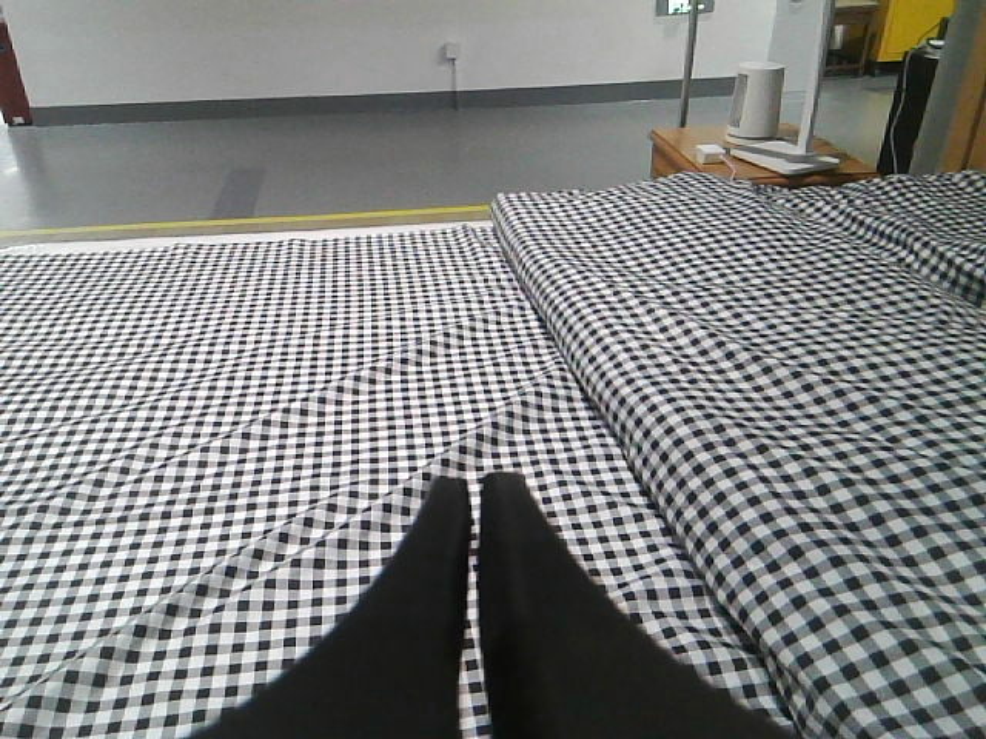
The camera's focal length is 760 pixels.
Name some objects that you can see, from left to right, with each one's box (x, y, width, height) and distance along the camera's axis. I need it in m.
black white checkered tablecloth: [0, 228, 787, 509]; 0.865 m
black white checkered tablecloth: [493, 176, 493, 563]; 0.774 m
white power strip: [695, 145, 31, 20]; 1.833 m
white cylindrical container: [727, 62, 57, 78]; 1.911 m
black white checkered tablecloth: [760, 171, 226, 135]; 1.330 m

